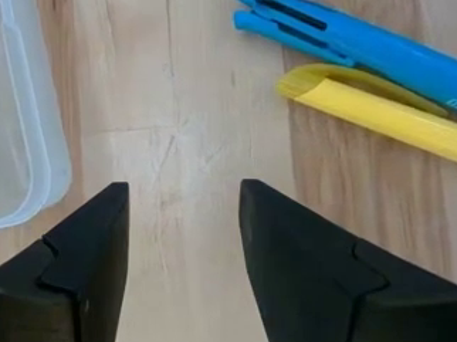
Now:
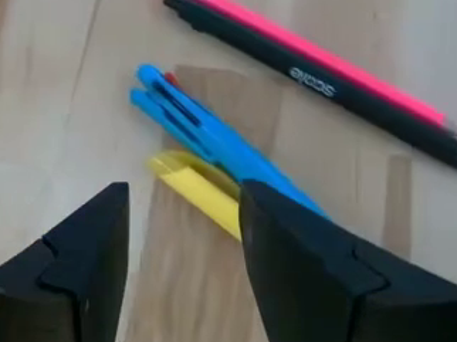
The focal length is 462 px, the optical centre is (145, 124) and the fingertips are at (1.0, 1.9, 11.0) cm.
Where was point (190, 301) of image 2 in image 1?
[367, 222]
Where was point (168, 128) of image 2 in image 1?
[288, 42]
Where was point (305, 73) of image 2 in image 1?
out of view
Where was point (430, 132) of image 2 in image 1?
out of view
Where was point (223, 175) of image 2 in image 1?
[369, 75]
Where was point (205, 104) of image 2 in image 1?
[322, 1]
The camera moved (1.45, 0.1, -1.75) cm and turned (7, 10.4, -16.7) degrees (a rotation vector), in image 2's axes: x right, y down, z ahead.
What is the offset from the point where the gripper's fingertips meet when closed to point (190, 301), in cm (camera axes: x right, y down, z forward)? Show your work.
Same point in image 1: (367, 222)
Lens distortion: small
Corrected for the turn = (367, 222) rotated by (-7, -10.4, 16.7) degrees = (235, 322)
Shift in x = 235 - 190 = 45 px
Pixels from centre = 235 - 145 = 90 px
Depth = (focal length * move right - pixels from centre * move ahead) / shift = (462 * 1.45 - 90 * (-1.75)) / 45 = (669.9 - (-157.5)) / 45 = 827.4 / 45 = 18.4 cm
Right of the camera = (x - centre x) * depth / focal length = (190 - 145) * 18.4 / 462 = 1.8 cm
Down from the camera = (y - centre y) * depth / focal length = (301 - 124) * 18.4 / 462 = 7.0 cm
Offset = (right, down, depth) - fingertips = (1.8, 7.0, 18.4) - (1.0, 1.9, 11.0) = (0.8, 5.1, 7.4) cm
Is that point where the fingertips would close? no
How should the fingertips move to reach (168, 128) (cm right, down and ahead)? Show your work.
Same point in image 1: (288, 42)
Lens distortion: small
Corrected for the turn = (288, 42) rotated by (-7, -10.4, 16.7) degrees = (209, 131)
Shift in x = 209 - 168 = 41 px
Pixels from centre = 209 - 145 = 64 px
Depth = (focal length * move right - pixels from centre * move ahead) / shift = (462 * 1.45 - 64 * (-1.75)) / 41 = (669.9 - (-112)) / 41 = 781.9 / 41 = 19.1 cm
Right of the camera = (x - centre x) * depth / focal length = (168 - 145) * 19.1 / 462 = 1.0 cm
Down from the camera = (y - centre y) * depth / focal length = (128 - 124) * 19.1 / 462 = 0.2 cm
Offset = (right, down, depth) - fingertips = (1.0, 0.2, 19.1) - (1.0, 1.9, 11.0) = (0.0, -1.7, 8.1) cm
Is that point where the fingertips would close? no
